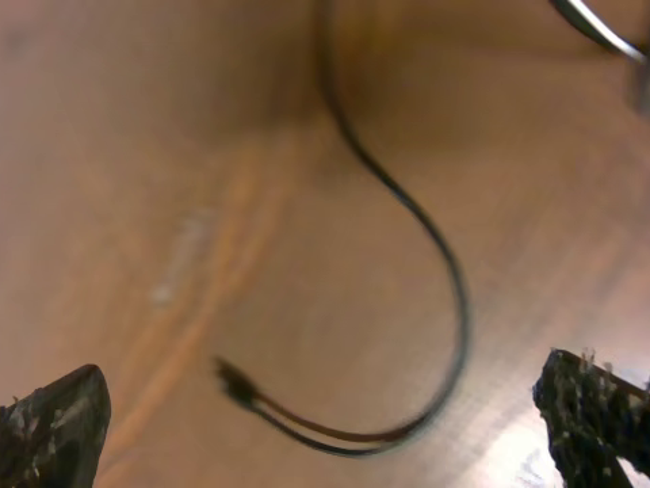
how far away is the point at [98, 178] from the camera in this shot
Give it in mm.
319 millimeters.

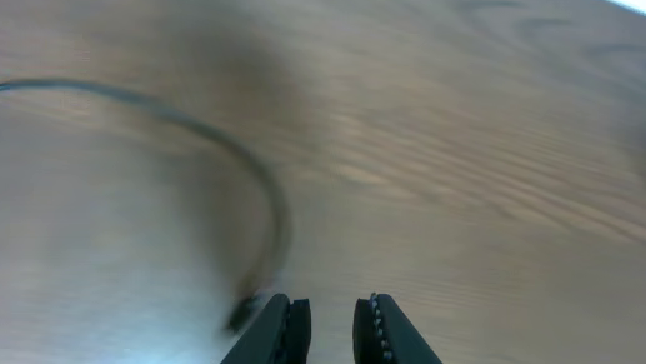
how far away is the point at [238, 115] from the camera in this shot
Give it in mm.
374 millimeters.

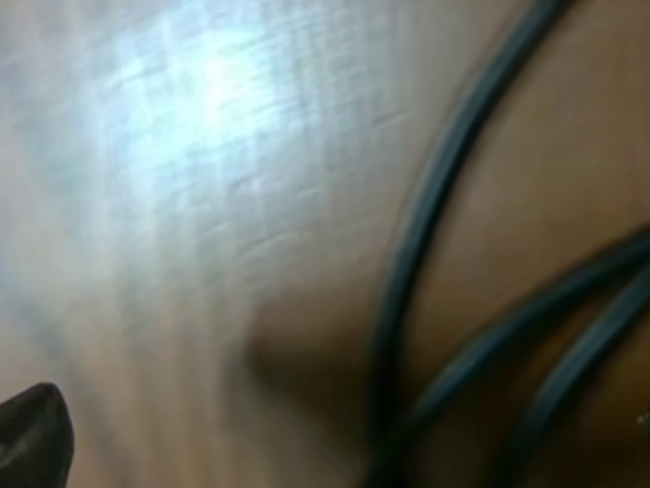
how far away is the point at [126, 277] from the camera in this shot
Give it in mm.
127 millimeters.

